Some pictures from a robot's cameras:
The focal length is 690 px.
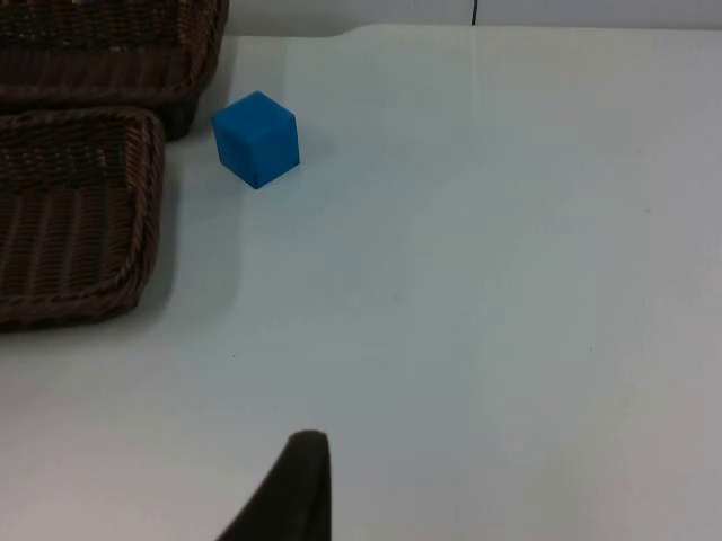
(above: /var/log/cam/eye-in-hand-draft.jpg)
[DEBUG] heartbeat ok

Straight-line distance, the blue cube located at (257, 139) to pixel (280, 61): 191 mm.
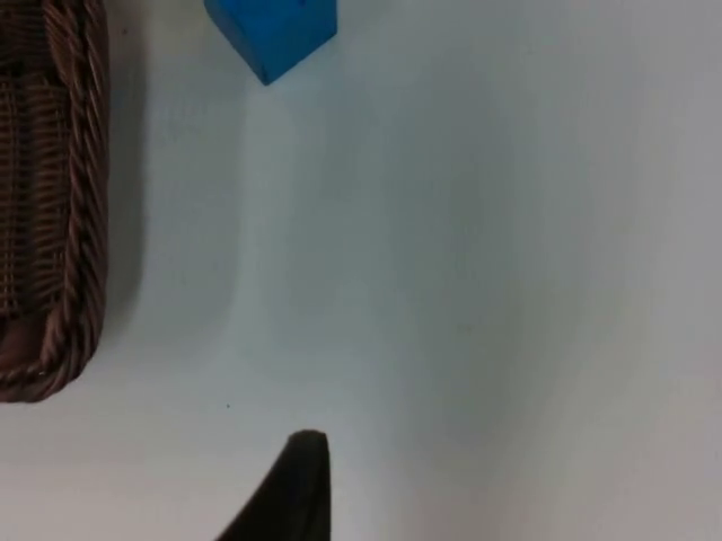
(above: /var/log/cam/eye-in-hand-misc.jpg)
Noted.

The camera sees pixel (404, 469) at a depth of 338 mm.
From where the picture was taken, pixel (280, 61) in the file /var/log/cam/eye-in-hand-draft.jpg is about 691 mm away.
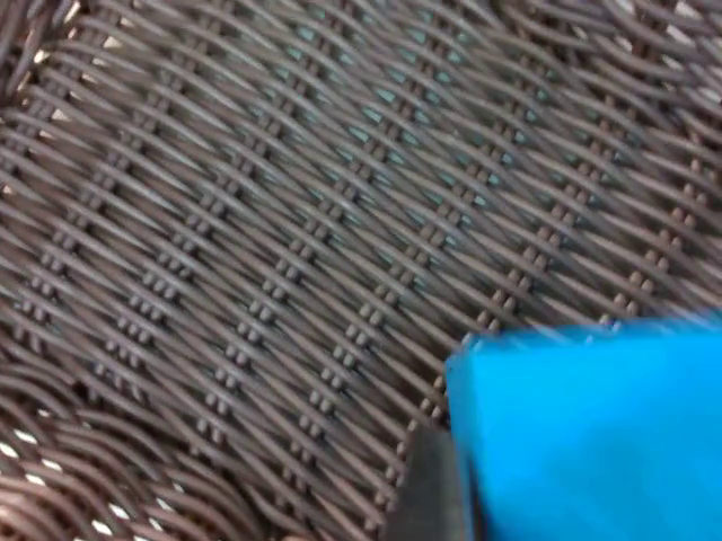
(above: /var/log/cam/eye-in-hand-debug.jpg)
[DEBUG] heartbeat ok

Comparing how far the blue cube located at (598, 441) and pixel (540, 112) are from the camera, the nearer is the blue cube located at (598, 441).
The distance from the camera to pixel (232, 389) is 150 mm.
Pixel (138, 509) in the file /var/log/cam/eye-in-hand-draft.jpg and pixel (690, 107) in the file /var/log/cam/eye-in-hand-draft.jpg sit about 572 mm from each other.
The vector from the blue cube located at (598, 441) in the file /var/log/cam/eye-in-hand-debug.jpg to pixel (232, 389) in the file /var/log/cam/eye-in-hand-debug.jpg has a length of 84 mm.
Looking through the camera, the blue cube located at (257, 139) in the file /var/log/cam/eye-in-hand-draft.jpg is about 535 mm away.
